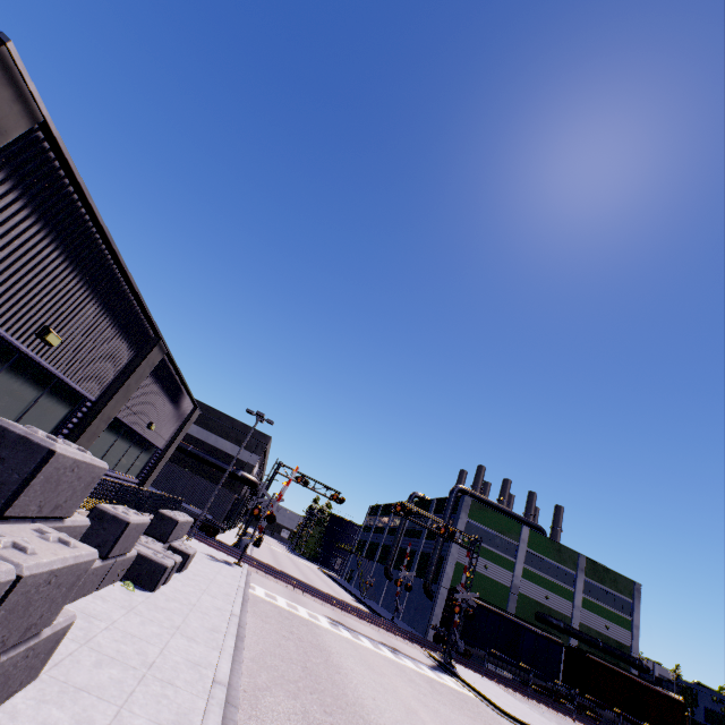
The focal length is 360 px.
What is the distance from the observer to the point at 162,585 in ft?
40.6

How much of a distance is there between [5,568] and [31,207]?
5377mm

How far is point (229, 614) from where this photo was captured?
12.8 metres

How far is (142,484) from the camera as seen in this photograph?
16562 mm

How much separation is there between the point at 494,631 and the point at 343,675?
27741mm

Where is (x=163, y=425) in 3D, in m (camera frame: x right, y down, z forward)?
(-8.68, 2.74, 15.82)

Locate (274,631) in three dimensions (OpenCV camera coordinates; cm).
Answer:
(-352, 1078, 1452)

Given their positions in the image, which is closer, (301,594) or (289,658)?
(289,658)

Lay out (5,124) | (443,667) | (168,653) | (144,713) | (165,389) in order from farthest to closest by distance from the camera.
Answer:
(443,667) > (165,389) > (168,653) > (144,713) > (5,124)

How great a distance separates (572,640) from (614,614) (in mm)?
7003

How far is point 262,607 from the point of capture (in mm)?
17500

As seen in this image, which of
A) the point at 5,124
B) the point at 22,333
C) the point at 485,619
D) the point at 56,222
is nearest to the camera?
the point at 5,124

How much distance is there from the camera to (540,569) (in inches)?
1668

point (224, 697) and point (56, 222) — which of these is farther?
point (224, 697)

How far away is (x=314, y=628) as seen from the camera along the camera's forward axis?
18531 millimetres

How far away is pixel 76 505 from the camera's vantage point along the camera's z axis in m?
6.00

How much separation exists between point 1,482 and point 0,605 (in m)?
1.71

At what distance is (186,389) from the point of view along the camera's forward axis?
15828 mm

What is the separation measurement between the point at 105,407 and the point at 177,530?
7.85 m

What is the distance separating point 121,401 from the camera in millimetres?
10977

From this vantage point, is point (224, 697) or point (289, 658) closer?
point (224, 697)

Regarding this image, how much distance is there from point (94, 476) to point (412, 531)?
173ft

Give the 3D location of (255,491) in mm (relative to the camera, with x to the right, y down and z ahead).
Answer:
(-12265, 14731, 41531)
